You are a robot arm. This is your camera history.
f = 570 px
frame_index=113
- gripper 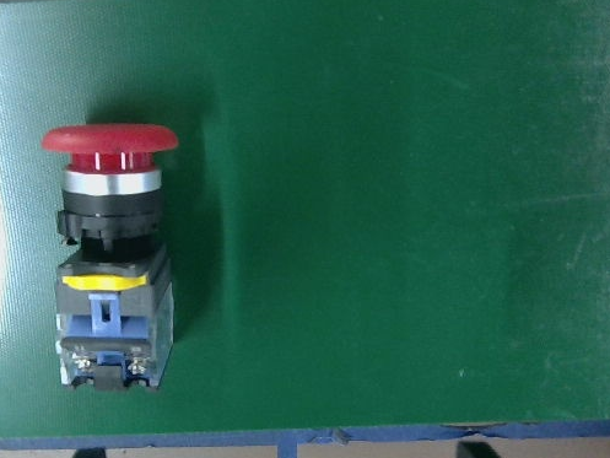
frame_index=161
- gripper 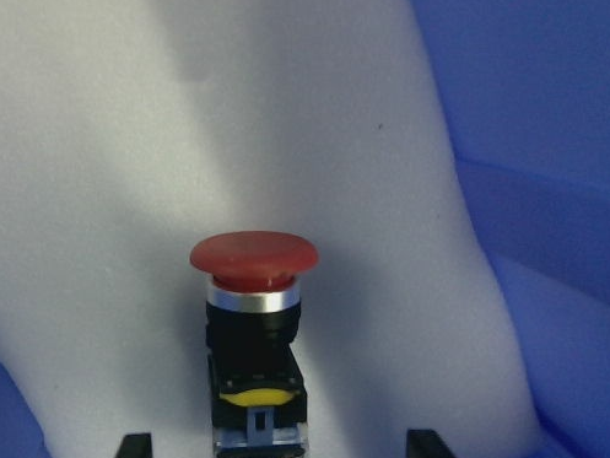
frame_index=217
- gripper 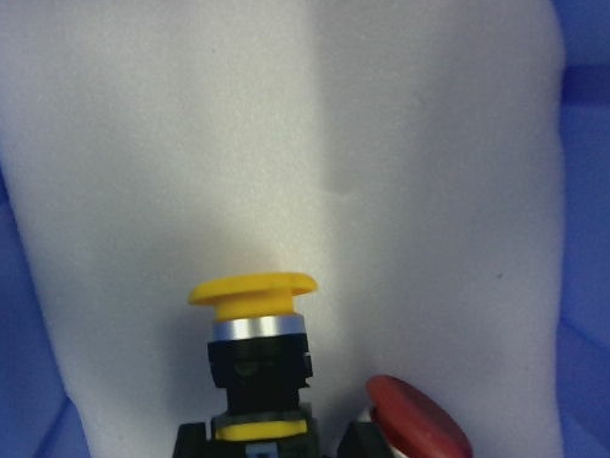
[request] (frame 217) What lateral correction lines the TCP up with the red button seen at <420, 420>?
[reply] Best guess: 4.6 cm to the right.
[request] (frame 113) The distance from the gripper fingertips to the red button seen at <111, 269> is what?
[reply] About 7.0 cm.
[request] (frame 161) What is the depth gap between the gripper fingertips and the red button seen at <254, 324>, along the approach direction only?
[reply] Approx. 1.2 cm.
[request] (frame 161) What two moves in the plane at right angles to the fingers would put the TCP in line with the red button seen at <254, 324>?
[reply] Slide 0.6 cm to the left and 3.5 cm up.
